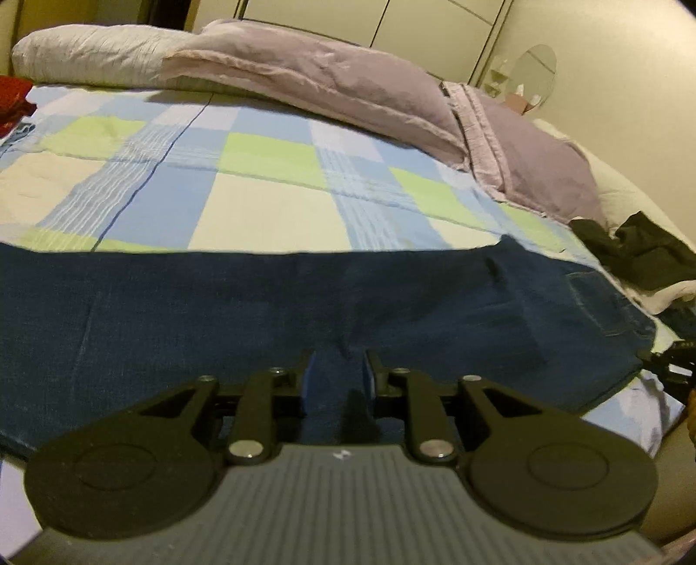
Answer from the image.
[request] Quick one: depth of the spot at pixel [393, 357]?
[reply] 8 inches.
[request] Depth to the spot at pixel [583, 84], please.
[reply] 44 inches.
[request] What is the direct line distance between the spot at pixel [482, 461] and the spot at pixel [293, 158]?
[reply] 19 inches.
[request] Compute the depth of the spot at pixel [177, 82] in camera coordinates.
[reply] 21 inches.
